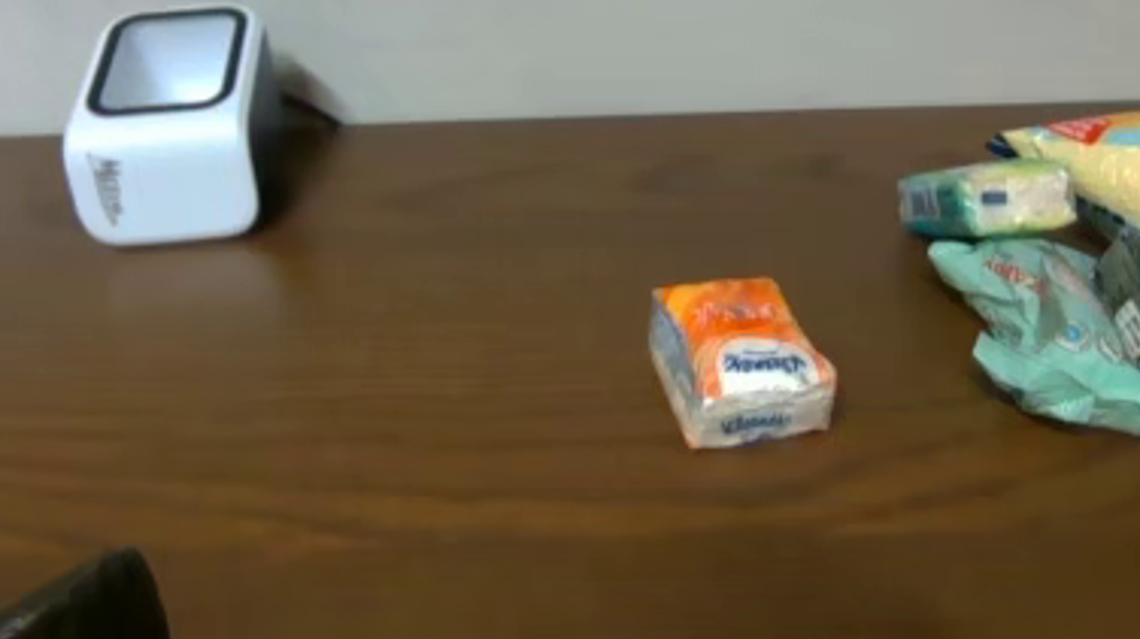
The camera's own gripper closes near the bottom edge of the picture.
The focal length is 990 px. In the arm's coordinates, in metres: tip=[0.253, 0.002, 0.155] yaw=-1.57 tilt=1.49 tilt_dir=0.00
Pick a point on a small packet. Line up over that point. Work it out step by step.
Small packet: at (735, 358)
Where the gripper would land: below the image
Gap right in the image ≈ 0.027 m
Gap up in the image ≈ 0.228 m
Image right, in the arm's axes = (cos(yaw), sin(yaw)) = (cos(-1.57), sin(-1.57)) = (0.001, -1.000)
Image up, in the arm's axes = (-sin(yaw), cos(yaw)) = (1.000, 0.001)
Move = gap right × image right + gap up × image up = 0.027 × (0.001, -1.000) + 0.228 × (1.000, 0.001) = (0.228, -0.027) m
Goal = tip + move = (0.253, 0.002) + (0.228, -0.027) = (0.481, -0.025) m
Length of the move = √(0.228² + (-0.027)²) = 0.230 m
Lined up already (within 0.02 m)? 0.230 ≥ 0.02, so no
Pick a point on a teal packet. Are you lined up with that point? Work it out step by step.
Teal packet: at (1053, 358)
Where the gripper would land: below the image
Gap right in the image ≈ 0.145 m
Gap up in the image ≈ 0.235 m
Image right, in the arm's axes = (cos(yaw), sin(yaw)) = (cos(-1.57), sin(-1.57)) = (0.001, -1.000)
Image up, in the arm's axes = (-sin(yaw), cos(yaw)) = (1.000, 0.001)
Move = gap right × image right + gap up × image up = 0.145 × (0.001, -1.000) + 0.235 × (1.000, 0.001) = (0.235, -0.145) m
Goal = tip + move = (0.253, 0.002) + (0.235, -0.145) = (0.488, -0.143) m
Length of the move = √(0.235² + (-0.145)²) = 0.276 m
Lined up (within 0.02 m)? 0.276 ≥ 0.02, so no
